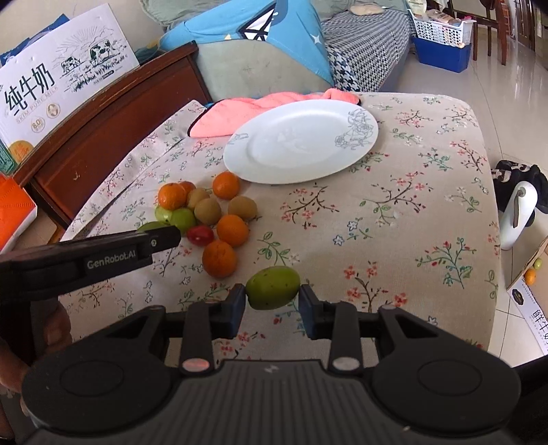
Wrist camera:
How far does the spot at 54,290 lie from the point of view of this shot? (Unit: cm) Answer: 8.3 cm
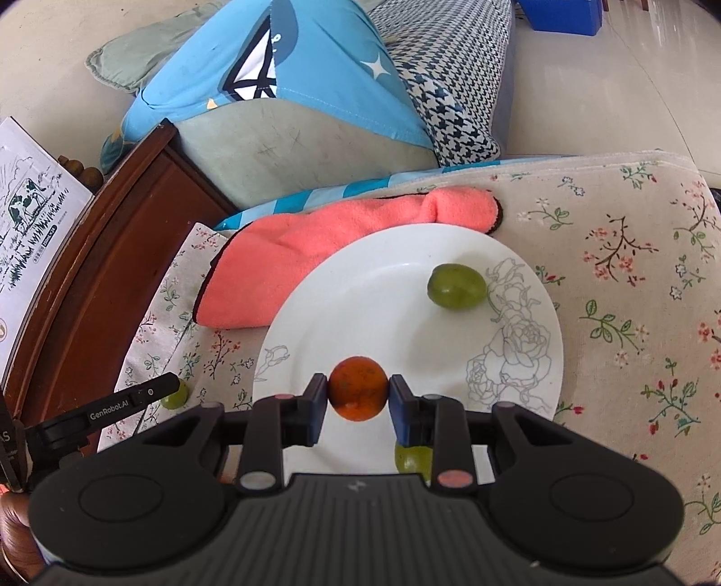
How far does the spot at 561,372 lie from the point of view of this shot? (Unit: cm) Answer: 14.2 cm
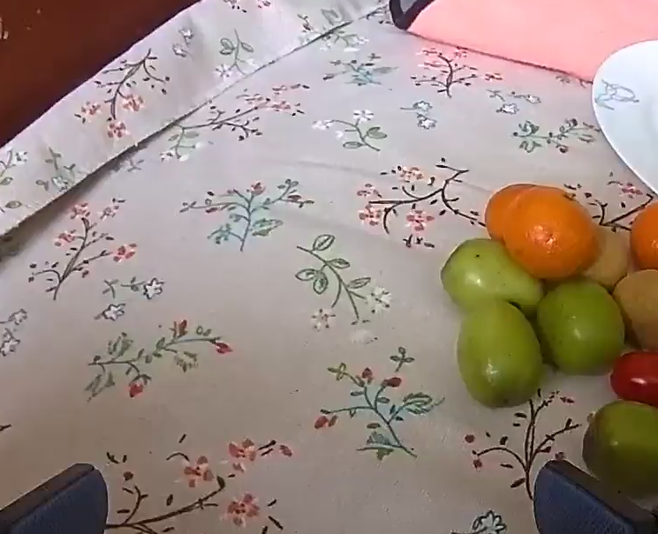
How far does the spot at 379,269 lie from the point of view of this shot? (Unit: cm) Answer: 25.7 cm
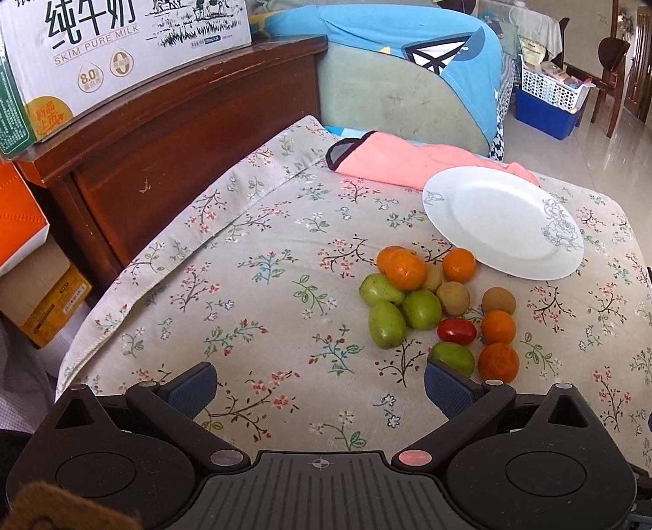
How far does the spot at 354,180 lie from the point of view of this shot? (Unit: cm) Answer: 40.9 cm
